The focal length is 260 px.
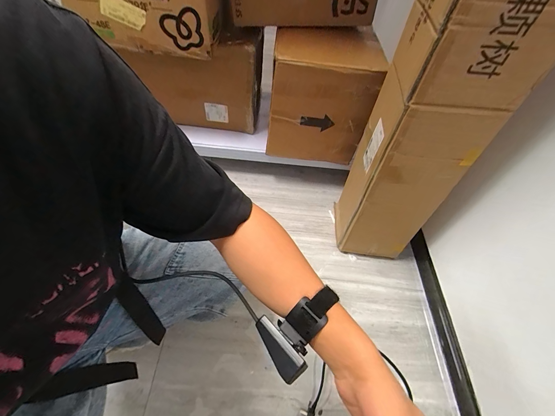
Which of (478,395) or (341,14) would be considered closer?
(478,395)

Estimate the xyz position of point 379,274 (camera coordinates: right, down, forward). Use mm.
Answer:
(337, 221, 873)

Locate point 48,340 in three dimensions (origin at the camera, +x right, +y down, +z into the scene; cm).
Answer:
(-24.4, 14.1, 28.1)

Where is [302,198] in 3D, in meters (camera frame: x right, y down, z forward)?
(0.100, -0.036, 1.030)

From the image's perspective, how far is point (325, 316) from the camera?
27.4 centimetres

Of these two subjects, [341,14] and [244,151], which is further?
[244,151]

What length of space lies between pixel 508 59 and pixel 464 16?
112mm

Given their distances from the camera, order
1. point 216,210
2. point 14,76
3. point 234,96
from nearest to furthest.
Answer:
point 14,76 → point 216,210 → point 234,96

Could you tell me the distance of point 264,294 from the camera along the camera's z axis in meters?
0.302

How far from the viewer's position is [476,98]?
0.470 m

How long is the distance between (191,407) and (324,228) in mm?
643

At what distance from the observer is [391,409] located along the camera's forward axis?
21.8 centimetres

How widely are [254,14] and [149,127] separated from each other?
2.950 feet

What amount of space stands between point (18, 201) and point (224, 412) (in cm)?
66.7

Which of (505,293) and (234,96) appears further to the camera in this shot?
(234,96)

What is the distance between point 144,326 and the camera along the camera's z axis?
46.6cm

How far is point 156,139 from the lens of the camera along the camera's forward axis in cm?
23.9

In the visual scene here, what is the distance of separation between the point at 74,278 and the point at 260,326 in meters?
0.194

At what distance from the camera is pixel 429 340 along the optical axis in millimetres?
771

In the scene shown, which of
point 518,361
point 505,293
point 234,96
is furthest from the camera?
point 234,96

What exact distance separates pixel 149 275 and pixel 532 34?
2.317 feet

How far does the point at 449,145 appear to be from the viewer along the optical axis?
21.26 inches

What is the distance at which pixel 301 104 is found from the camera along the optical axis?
0.771 m
